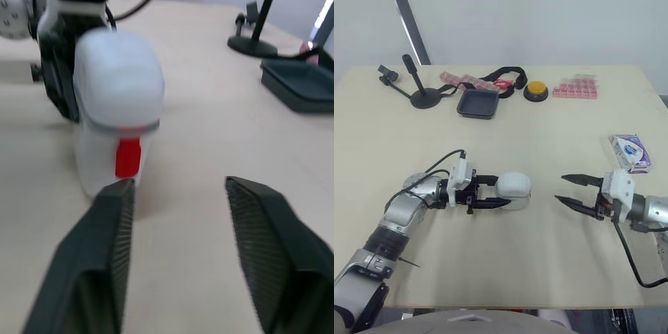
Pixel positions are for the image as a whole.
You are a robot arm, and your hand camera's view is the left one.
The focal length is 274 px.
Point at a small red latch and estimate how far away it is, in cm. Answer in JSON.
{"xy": [128, 158], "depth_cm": 16.4}
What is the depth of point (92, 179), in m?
0.18
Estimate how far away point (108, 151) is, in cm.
16.5
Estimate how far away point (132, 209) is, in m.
0.10
